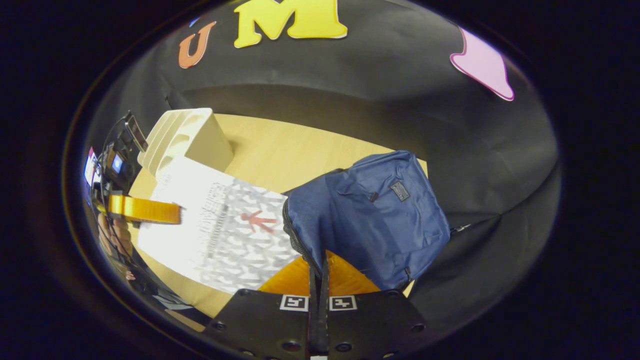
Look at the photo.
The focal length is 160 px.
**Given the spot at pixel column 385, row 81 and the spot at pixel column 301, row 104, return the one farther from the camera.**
spot at pixel column 301, row 104

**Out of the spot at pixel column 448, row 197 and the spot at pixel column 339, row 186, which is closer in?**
spot at pixel column 339, row 186

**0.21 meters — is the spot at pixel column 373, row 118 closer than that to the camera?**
no

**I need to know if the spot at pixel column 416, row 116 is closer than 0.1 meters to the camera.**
no

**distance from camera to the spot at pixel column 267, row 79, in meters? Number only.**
0.343

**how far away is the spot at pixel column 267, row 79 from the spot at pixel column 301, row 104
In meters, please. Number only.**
0.138

